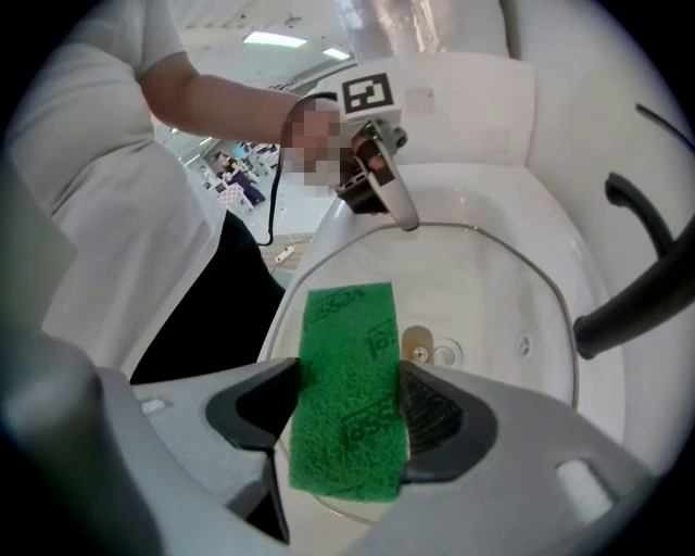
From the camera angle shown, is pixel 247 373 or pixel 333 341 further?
pixel 333 341

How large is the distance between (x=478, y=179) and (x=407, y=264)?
0.747 feet

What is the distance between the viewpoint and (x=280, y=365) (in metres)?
0.078

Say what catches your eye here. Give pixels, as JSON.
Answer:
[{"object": "glass pot lid", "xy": [490, 304]}]

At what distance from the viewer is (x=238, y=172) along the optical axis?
260.3 centimetres

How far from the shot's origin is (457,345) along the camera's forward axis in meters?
0.205

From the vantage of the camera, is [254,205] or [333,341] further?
[254,205]

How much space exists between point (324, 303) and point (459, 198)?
11.07 inches

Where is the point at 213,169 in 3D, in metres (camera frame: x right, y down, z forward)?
(-3.166, -2.520, 2.757)

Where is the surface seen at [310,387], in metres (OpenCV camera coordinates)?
(-0.023, 0.064, 0.084)

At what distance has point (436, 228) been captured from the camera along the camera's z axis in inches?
9.04

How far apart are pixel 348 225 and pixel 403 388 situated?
0.230m

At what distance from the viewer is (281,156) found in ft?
0.613

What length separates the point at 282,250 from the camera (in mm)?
1678

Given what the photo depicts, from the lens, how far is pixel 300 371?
88mm

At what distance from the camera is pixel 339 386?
0.273 ft

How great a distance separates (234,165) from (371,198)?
415.6 cm

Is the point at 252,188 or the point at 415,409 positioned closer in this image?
the point at 415,409
